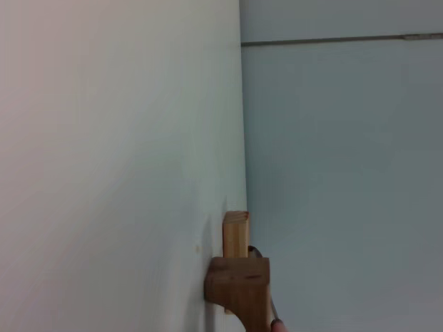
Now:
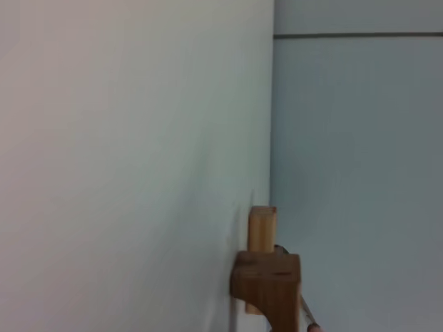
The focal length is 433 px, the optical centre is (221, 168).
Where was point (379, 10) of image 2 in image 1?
[340, 15]
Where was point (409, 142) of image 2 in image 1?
[376, 140]
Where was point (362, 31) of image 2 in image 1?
[325, 37]
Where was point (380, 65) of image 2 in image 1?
[344, 68]
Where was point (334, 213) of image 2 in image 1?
[309, 212]
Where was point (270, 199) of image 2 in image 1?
[247, 202]
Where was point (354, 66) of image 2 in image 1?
[319, 70]
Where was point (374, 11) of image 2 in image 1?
[335, 17]
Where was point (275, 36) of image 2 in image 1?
[242, 44]
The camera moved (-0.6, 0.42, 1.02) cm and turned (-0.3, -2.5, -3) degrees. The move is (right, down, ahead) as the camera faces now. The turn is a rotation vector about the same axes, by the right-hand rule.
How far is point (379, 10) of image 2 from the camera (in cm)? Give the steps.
Match in image 1: (340, 15)
Lens distortion: small
Corrected for the turn = (340, 15) rotated by (0.3, 2.5, 3) degrees = (369, 17)
Parallax in x = 369 - 379 = -10 px
Pixels from centre = 369 - 221 = 148 px
Depth = (focal length * move right - pixels from centre * move ahead) / parallax = (433 * (-0.6) - 148 * 1.02) / (-10) = (-259.8 - 150.96) / (-10) = -410.76 / (-10) = 41.1 cm
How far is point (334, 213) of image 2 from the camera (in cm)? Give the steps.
Match in image 1: (309, 212)
Lens distortion: small
Corrected for the turn = (309, 212) rotated by (0.3, 2.5, 3) degrees = (326, 215)
Parallax in x = 326 - 334 = -8 px, too small to triangulate
Estimated depth ≈ 49.8 cm
